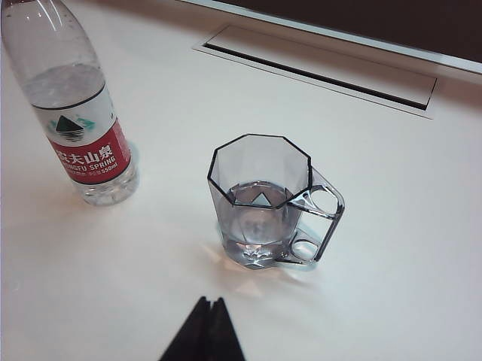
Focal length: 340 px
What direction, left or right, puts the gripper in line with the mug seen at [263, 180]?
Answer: right
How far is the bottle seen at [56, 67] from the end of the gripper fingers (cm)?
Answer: 23.3
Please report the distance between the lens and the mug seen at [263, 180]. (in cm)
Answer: 31.1
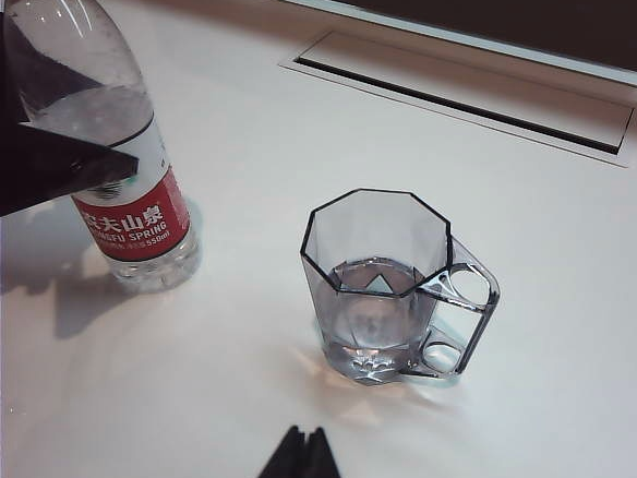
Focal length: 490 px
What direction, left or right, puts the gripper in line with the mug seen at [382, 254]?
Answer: right
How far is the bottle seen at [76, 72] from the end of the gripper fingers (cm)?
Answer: 23.3
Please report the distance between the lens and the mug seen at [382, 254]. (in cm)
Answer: 31.0
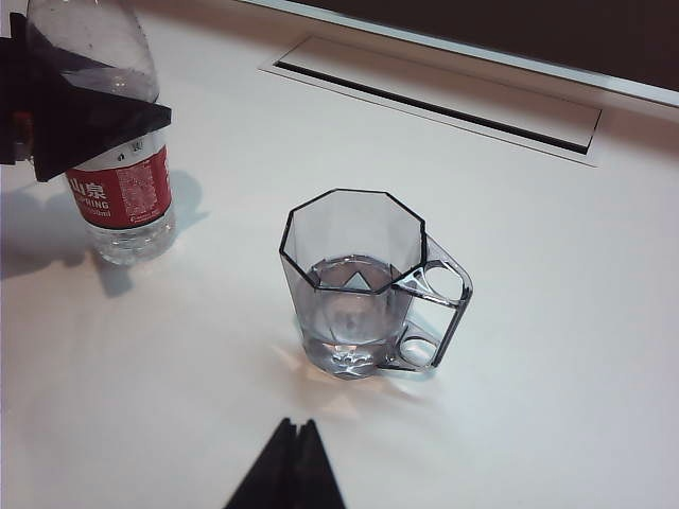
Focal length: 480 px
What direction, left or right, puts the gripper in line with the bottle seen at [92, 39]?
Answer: left
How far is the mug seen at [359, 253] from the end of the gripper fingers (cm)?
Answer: 22.0
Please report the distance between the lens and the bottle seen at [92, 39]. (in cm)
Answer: 25.8
